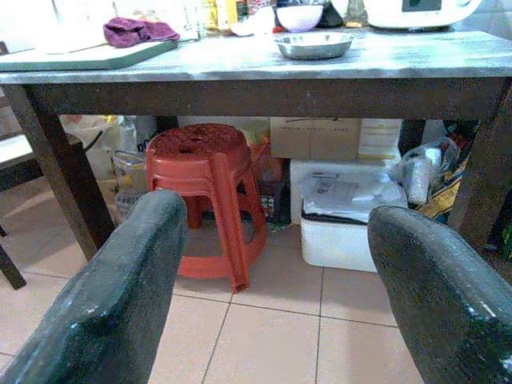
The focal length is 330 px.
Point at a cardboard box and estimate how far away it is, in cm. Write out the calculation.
Pixel: (298, 138)
Endpoints: (271, 138), (358, 139)
Apparent size = sqrt((358 - 271)^2 + (139 - 138)^2) = 87 px
Physical size: about 29.6 cm
Distance = focal length * physical size / apparent size = 330 * 29.6 / 87 = 112.3 cm
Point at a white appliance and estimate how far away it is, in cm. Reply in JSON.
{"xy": [386, 14], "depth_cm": 82.1}
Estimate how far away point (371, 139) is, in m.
1.106
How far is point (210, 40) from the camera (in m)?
0.938
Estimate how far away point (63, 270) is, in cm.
116.8
